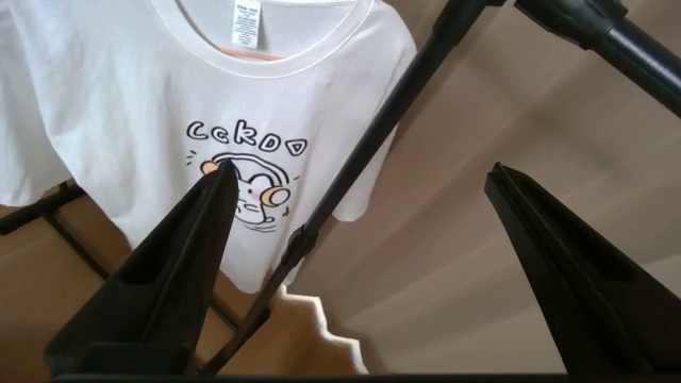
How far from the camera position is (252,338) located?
3.531ft

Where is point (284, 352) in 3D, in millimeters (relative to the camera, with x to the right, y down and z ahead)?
(-167, 514, 1091)

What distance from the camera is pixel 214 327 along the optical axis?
1045 millimetres

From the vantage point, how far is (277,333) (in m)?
1.113

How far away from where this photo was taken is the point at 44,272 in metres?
0.959

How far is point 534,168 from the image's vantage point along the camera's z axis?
0.519m

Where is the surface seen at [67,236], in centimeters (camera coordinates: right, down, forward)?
(-81.7, 13.8, 103.1)

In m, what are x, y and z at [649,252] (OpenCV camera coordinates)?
(0.435, 0.086, 0.471)

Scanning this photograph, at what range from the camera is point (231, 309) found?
109.1 cm

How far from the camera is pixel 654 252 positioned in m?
0.468

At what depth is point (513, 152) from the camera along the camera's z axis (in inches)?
20.55

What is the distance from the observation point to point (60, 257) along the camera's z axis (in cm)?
99.4
